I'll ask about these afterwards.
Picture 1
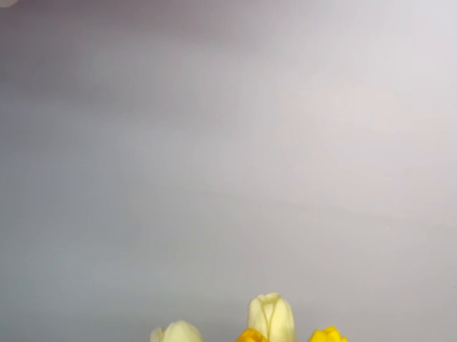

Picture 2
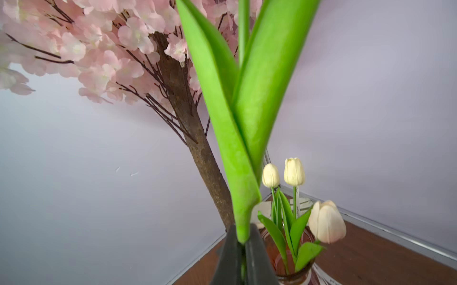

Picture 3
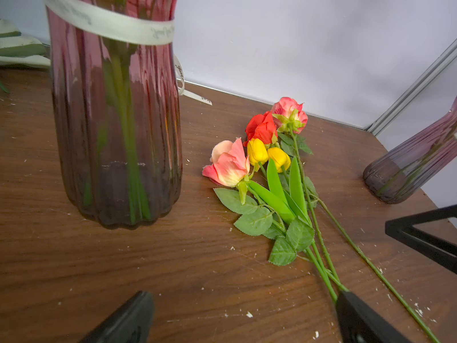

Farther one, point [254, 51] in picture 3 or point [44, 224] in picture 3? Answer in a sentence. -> Of point [254, 51] in picture 3 and point [44, 224] in picture 3, the one sitting further away is point [254, 51] in picture 3.
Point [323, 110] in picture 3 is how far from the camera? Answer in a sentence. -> Point [323, 110] in picture 3 appears at a camera distance of 0.614 m.
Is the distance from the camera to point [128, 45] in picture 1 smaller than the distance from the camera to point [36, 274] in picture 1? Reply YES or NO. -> YES
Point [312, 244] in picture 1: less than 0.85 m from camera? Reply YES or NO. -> YES
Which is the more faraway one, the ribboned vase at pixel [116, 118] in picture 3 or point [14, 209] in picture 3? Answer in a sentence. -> Depth comparison of the ribboned vase at pixel [116, 118] in picture 3 and point [14, 209] in picture 3: the farther is point [14, 209] in picture 3.
